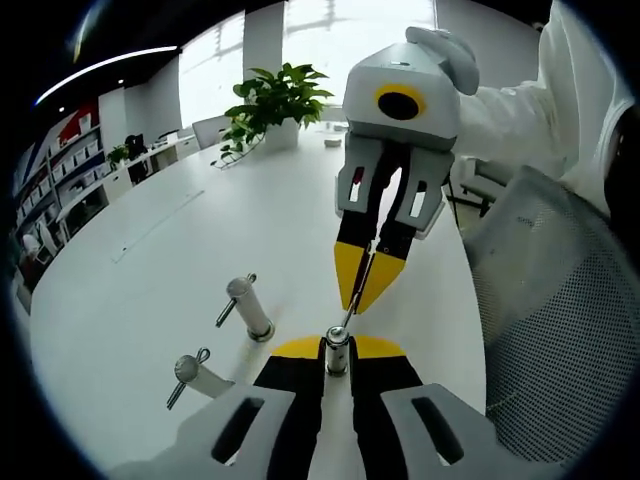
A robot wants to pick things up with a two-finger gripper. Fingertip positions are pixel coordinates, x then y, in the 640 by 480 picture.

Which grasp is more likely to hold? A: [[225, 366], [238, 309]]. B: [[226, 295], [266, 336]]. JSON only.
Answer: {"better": "B", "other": "finger_hits_object"}

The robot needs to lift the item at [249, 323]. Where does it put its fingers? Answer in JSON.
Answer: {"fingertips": [[211, 341], [281, 294]]}

